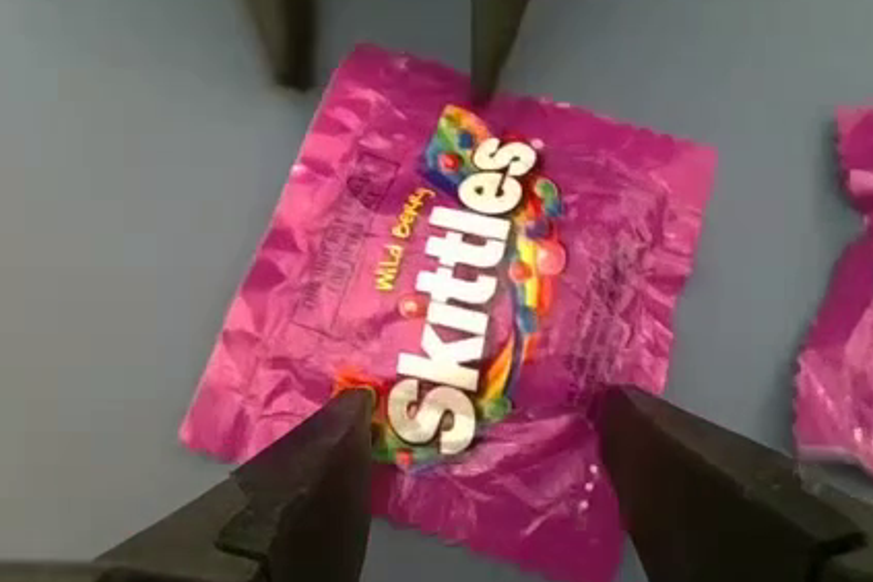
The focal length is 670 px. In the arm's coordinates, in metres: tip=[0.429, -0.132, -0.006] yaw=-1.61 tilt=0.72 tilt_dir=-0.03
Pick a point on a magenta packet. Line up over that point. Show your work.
Magenta packet: pixel (465, 279)
Going straight down, the gripper lands at: (487, 430)
Error right in the image ≈ -0.004 m
Error up in the image ≈ 0.025 m
Image right, in the arm's axes = (cos(yaw), sin(yaw)) = (cos(-1.61), sin(-1.61)) = (-0.039, -0.999)
Image up, in the arm's axes = (-sin(yaw), cos(yaw)) = (0.999, -0.039)
Move = error right × image right + error up × image up = -0.004 × (-0.039, -0.999) + 0.025 × (0.999, -0.039) = (0.025, 0.003) m
Goal = tip + move = (0.429, -0.132) + (0.025, 0.003) = (0.454, -0.129) m
Length of the move = √(0.025² + 0.003²) = 0.025 m
Lined up already (within 0.02 m)? 0.025 ≥ 0.02, so no
